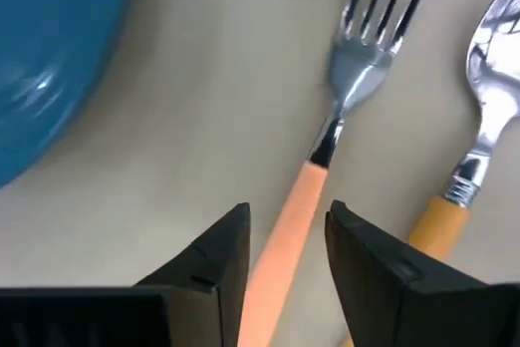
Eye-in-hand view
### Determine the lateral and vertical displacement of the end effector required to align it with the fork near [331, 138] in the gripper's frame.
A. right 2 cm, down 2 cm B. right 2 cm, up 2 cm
B.

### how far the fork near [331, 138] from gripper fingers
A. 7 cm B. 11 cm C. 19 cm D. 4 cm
D.

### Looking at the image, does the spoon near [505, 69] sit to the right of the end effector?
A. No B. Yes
B.

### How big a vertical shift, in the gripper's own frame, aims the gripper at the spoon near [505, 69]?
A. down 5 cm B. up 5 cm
B.

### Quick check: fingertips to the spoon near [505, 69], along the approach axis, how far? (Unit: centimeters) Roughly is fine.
2 cm

